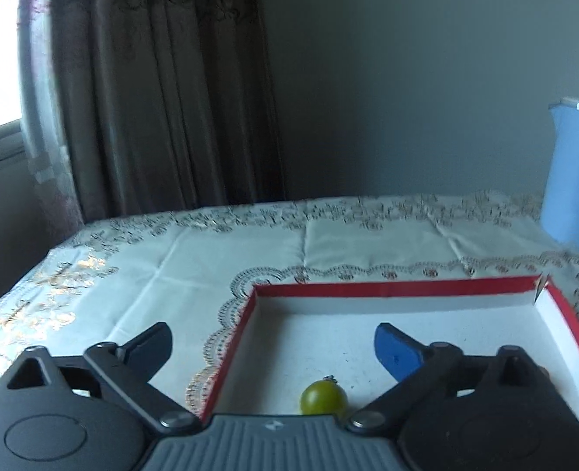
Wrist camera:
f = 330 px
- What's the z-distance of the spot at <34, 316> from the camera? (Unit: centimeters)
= 33.4
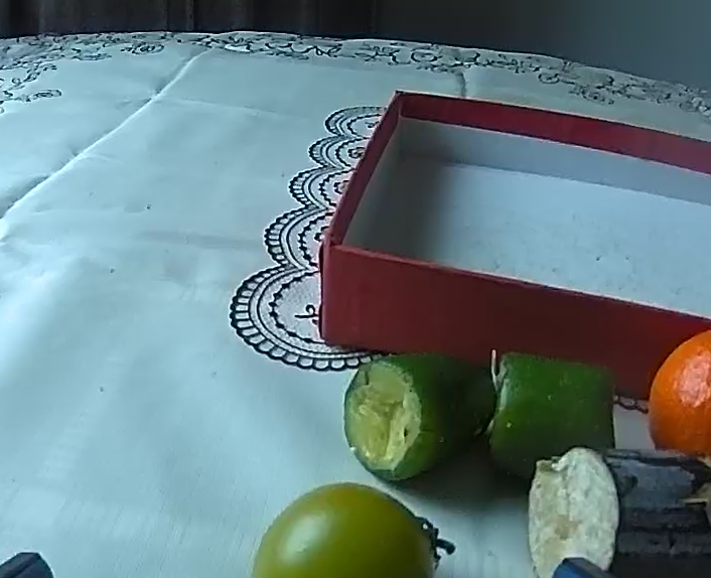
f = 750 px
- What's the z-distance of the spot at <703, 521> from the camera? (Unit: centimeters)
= 14.0
